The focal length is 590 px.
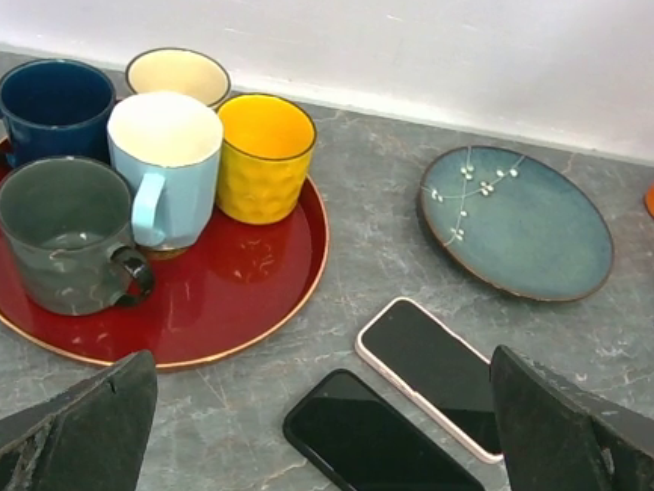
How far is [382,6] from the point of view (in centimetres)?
65.1

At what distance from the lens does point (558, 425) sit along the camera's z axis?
4.08 inches

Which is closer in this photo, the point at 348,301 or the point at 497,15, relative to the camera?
the point at 348,301

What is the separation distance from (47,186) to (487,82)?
512 mm

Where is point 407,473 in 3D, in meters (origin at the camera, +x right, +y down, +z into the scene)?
(0.058, 0.166, 0.418)

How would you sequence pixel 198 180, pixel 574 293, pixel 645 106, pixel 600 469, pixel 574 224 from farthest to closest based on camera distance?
1. pixel 645 106
2. pixel 574 224
3. pixel 574 293
4. pixel 198 180
5. pixel 600 469

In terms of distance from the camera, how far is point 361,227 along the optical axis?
0.58 metres

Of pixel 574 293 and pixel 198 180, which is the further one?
pixel 574 293

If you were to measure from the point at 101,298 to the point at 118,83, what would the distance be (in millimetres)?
303

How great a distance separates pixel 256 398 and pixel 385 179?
0.970 ft

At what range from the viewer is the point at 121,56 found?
0.68 m

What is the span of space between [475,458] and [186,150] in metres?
0.32

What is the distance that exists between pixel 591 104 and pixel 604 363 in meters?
0.36

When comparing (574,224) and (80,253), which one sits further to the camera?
(574,224)

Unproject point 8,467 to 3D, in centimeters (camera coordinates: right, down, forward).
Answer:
(-4.4, 3.1, 8.0)

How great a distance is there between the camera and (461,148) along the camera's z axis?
0.66 metres

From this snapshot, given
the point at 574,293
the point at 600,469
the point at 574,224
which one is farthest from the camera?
the point at 574,224

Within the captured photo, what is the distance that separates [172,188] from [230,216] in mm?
117

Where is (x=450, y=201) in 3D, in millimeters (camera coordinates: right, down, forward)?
(129, -45, 620)

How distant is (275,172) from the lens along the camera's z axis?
49.5cm

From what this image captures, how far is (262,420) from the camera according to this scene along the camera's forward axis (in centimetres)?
43.2

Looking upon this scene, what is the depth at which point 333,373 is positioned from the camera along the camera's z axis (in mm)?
457

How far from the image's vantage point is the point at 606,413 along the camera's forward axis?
0.10 metres
